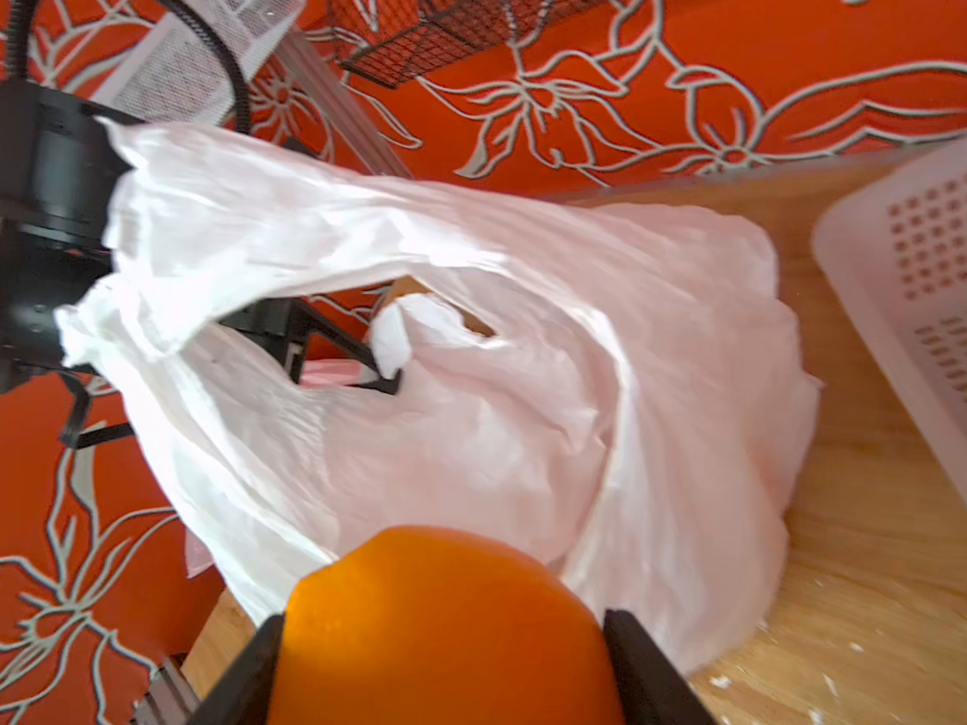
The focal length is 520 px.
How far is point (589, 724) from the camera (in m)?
0.074
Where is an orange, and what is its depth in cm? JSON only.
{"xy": [444, 696], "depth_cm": 7.1}
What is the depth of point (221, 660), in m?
0.624
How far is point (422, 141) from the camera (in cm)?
80.0
